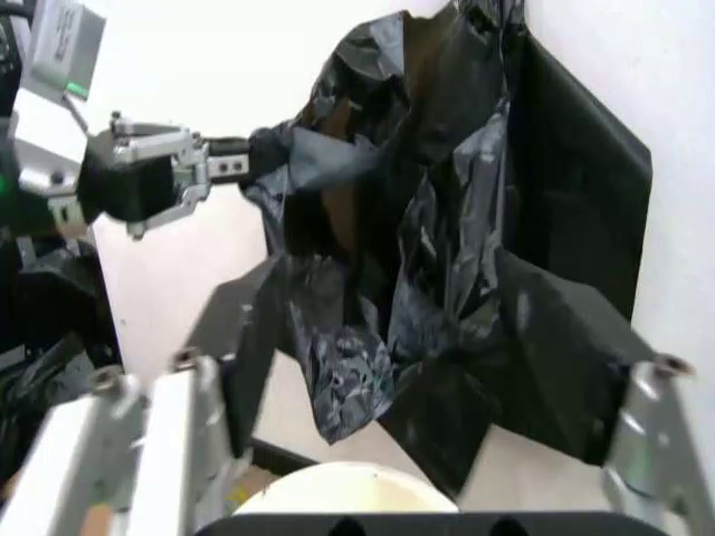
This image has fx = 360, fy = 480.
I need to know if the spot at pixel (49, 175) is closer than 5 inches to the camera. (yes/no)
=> no
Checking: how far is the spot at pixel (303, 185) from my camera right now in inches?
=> about 11.5 inches
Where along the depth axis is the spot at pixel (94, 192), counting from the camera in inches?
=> about 8.8 inches
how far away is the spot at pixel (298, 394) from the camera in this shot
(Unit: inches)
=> about 24.9 inches
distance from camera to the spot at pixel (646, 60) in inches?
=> about 13.8 inches
